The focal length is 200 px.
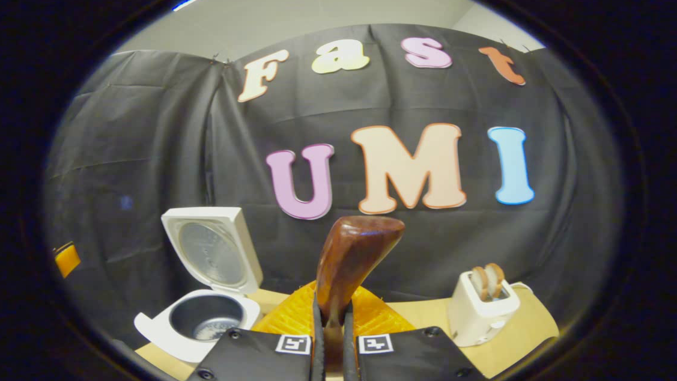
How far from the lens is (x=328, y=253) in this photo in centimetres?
8.2

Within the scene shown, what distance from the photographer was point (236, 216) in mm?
300

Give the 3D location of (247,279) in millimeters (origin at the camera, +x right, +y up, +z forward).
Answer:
(-182, -199, 318)

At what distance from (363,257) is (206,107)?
93.9 centimetres

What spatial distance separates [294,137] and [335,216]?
352 millimetres

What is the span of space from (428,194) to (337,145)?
35.0cm

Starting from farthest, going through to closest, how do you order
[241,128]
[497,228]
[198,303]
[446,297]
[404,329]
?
[241,128] → [446,297] → [497,228] → [198,303] → [404,329]

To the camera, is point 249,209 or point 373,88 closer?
point 373,88

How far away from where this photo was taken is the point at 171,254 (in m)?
0.588

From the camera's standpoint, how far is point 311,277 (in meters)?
0.698

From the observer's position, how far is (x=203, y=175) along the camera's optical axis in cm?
71.4

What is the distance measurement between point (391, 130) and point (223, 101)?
0.763m

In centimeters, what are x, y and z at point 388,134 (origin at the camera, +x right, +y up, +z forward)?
(16.2, 20.4, 58.8)

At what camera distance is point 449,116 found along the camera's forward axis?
0.538 metres

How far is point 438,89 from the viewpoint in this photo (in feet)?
1.803

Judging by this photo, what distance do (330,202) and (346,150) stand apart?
0.207m

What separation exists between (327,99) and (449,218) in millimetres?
628

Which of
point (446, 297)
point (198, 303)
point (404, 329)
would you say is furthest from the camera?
point (446, 297)

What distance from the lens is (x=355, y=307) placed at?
0.310ft

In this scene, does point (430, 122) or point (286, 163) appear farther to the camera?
point (286, 163)

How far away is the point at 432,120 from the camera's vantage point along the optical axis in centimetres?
55.4

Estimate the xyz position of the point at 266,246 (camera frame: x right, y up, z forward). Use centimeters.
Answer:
(-30.1, -26.0, 74.0)
